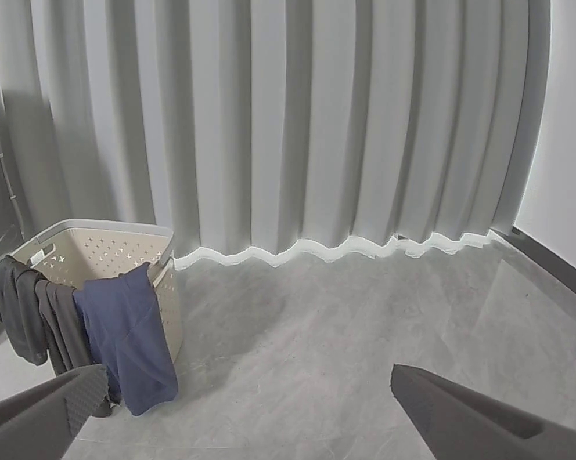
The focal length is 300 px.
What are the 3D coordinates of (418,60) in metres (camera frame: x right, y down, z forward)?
(0.508, -0.625, 1.008)

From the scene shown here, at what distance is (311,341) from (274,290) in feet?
0.88

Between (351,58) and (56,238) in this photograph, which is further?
(351,58)

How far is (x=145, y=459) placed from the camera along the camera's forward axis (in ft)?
1.65

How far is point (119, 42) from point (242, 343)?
3.443ft

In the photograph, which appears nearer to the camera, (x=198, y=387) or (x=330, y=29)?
(x=198, y=387)

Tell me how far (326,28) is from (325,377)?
3.619 feet

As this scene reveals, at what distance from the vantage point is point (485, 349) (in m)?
0.83

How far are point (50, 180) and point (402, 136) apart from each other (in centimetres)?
141.0

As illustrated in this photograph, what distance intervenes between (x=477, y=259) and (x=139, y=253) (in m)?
1.40

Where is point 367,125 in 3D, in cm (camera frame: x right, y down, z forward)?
(31.8, -40.2, 113.6)

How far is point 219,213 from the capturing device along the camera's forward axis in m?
1.15

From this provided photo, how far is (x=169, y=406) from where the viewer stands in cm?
62.7

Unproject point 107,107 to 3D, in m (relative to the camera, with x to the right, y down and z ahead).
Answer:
(-0.624, -0.434, 0.889)

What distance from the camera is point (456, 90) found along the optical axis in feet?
3.50

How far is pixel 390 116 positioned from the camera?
1095 mm

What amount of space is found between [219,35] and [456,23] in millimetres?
886

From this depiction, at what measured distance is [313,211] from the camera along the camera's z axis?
126.4 cm

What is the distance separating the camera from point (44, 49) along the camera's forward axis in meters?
0.73

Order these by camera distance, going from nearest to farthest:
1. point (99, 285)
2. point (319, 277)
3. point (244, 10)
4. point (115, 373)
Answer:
point (99, 285)
point (115, 373)
point (244, 10)
point (319, 277)

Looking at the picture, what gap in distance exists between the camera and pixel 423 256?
132.6cm

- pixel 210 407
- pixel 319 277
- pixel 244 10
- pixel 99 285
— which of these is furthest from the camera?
pixel 319 277
